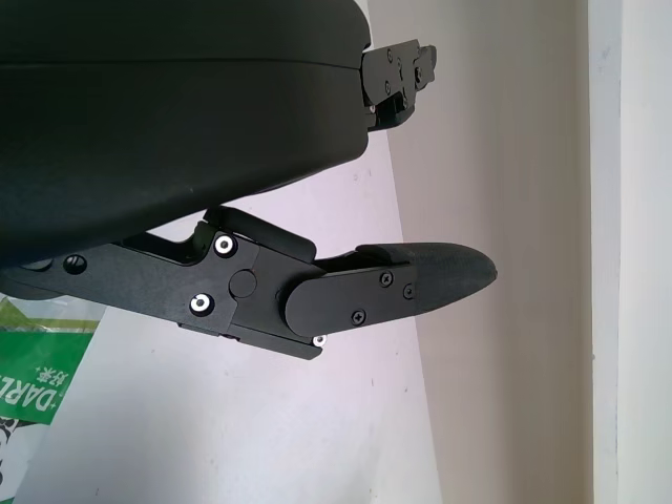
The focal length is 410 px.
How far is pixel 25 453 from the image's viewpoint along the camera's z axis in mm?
121

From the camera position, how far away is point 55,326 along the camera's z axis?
0.13 metres

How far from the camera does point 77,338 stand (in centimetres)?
13.2

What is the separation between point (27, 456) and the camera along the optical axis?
0.12 m

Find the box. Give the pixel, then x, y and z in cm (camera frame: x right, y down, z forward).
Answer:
(42, 369), at (-8.8, 3.7, 12.3)

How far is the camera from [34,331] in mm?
121

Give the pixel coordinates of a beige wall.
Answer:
(504, 159)

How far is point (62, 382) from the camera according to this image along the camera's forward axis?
129mm
